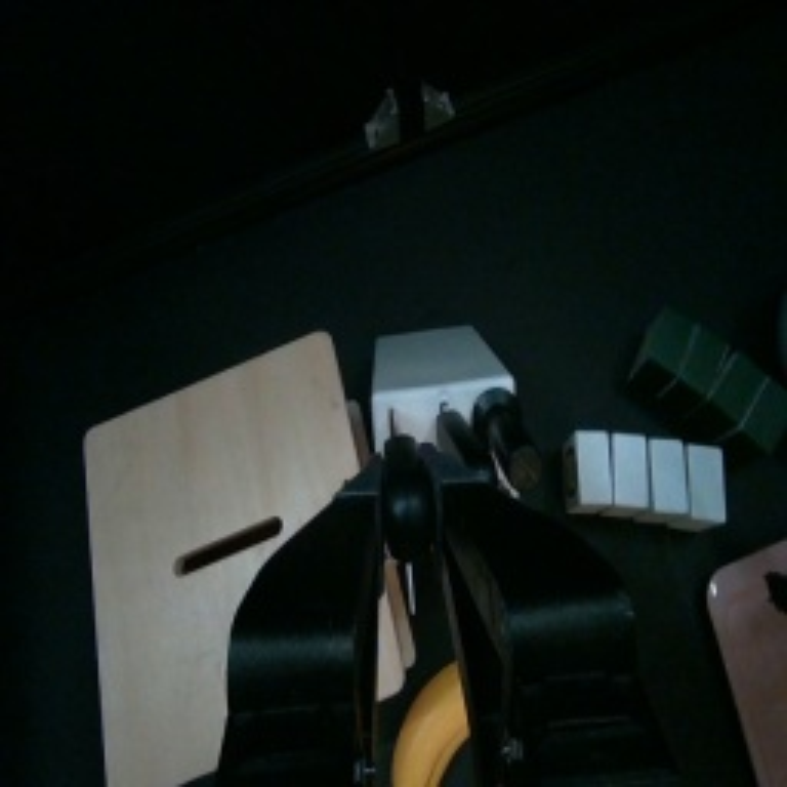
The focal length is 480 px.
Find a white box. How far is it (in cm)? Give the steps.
Location: (585, 456)
Edges: (564, 471), (610, 471)
Size in pixels = 610 - 564 = 46 px
Actual size ~ 3.0 cm
Distance from the camera = focal length * actual size / size in pixels = 480 * 3.0 / 46 = 31.3 cm
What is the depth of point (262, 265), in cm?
41.1
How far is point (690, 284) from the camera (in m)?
0.37
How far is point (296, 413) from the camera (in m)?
0.26
